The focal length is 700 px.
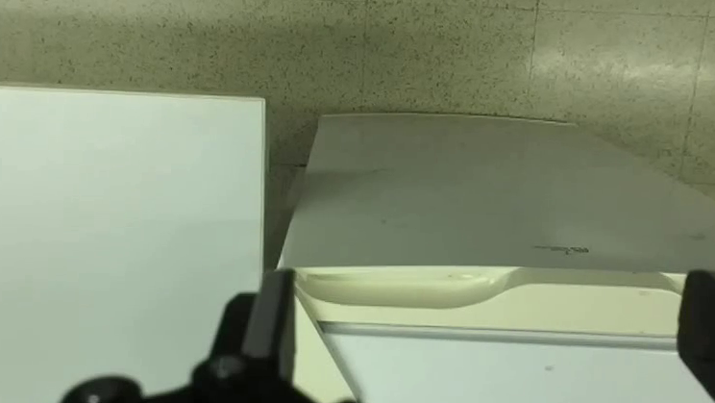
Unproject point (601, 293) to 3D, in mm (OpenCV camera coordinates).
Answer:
(144, 55, 415)

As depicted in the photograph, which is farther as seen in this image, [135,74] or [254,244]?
[135,74]

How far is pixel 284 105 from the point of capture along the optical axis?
3.826 ft

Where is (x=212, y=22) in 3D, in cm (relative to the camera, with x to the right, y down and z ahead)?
(-23.1, -28.5, 113.6)

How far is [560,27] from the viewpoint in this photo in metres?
1.13

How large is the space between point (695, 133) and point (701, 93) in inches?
2.55

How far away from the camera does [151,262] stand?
483 mm

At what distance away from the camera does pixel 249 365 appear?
0.12 metres

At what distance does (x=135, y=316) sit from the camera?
494 millimetres

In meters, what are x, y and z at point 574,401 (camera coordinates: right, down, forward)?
(0.134, 0.124, 0.432)

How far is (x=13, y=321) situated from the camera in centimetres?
49.7

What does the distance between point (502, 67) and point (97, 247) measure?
82.4 cm

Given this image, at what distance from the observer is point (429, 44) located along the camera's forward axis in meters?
1.14

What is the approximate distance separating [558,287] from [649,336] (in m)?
0.06

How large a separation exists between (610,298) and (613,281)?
11mm

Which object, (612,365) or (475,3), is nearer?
(612,365)

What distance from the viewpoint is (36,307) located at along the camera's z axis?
0.49m

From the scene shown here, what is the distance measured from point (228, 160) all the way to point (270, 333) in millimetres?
347

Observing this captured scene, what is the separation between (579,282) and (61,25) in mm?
1002

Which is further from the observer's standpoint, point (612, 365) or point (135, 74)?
point (135, 74)

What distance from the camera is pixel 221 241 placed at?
0.48 m
